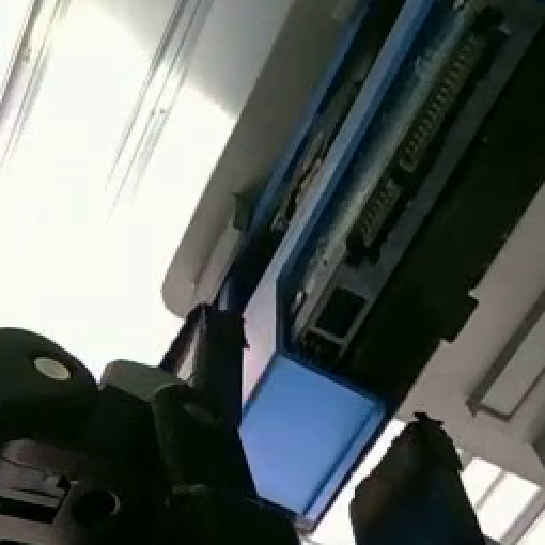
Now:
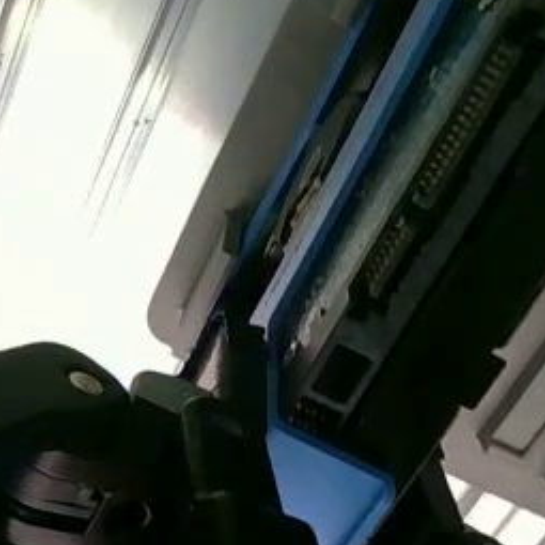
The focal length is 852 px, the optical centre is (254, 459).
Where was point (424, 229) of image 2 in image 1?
[409, 188]
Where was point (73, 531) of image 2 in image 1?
moved
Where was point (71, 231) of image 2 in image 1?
[92, 213]
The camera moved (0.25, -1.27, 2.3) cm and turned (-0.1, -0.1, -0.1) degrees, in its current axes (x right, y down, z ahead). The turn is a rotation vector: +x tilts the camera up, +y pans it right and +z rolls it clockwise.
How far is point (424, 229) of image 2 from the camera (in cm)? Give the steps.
Match in image 1: (409, 188)
Lens distortion: small
Without the rotation = (409, 188) rotated by (0.1, 0.1, 0.1) degrees = (411, 187)
Shift in y = 187 - 229 = -42 px
Pixels from centre = 187 - 459 = -272 px
Depth = (focal length · move down - pixels from centre · move ahead) / shift = (852 · (-1.27) - (-272) · 2.3) / (-42) = (-1082.04 - (-625.6)) / (-42) = -456.44 / (-42) = 10.9 cm
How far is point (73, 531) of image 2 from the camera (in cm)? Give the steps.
Match in image 1: it moved, so can't triangulate
Estimated depth ≈ 11.1 cm
